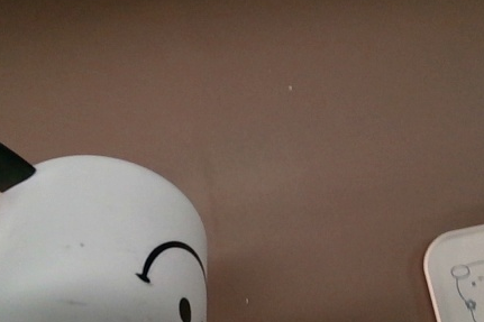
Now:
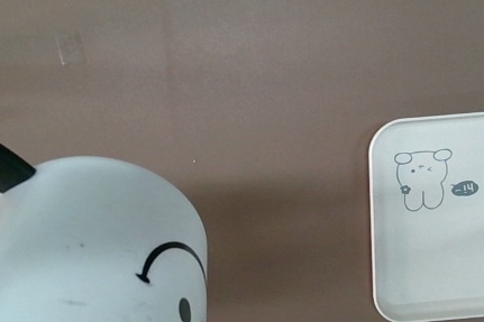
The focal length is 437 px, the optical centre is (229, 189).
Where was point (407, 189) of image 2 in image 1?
[472, 303]
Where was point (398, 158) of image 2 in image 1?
[455, 272]
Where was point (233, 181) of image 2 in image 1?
[290, 317]
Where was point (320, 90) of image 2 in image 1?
[363, 214]
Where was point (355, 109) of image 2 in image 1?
[401, 228]
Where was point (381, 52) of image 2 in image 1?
[414, 172]
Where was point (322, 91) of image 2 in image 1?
[365, 215]
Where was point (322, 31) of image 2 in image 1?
[355, 160]
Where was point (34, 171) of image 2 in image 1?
on the gripper
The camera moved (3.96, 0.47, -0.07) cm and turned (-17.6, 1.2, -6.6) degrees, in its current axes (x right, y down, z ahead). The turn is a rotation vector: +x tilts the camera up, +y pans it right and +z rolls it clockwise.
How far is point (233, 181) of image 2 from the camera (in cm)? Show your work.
Match in image 1: (290, 317)
Lens distortion: small
Corrected for the turn = (290, 317) rotated by (17.6, -1.2, 6.6) degrees = (271, 185)
Disparity in x = 271 - 233 = 38 px
Pixels from centre = 271 - 229 = 42 px
Depth = (focal length × move right - pixels from centre × move ahead) / disparity = (437 × 3.96 - 42 × (-0.07)) / 38 = (1730.52 - (-2.94)) / 38 = 1733.46 / 38 = 45.6 cm
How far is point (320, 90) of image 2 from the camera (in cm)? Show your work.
Match in image 1: (363, 214)
Lens distortion: small
Corrected for the turn = (363, 214) rotated by (17.6, -1.2, 6.6) degrees = (360, 93)
Disparity in x = 360 - 320 = 40 px
Pixels from centre = 360 - 229 = 131 px
Depth = (focal length × move right - pixels from centre × move ahead) / disparity = (437 × 3.96 - 131 × (-0.07)) / 40 = (1730.52 - (-9.17)) / 40 = 1739.69 / 40 = 43.5 cm
